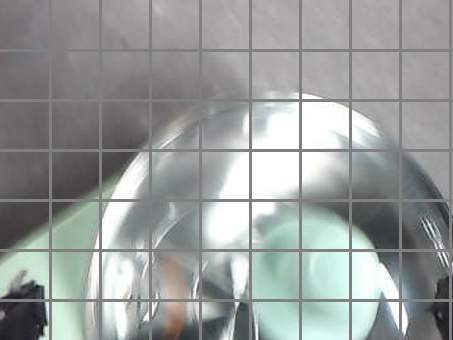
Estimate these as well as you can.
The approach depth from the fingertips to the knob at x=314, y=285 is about 51 mm.
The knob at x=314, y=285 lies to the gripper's right.
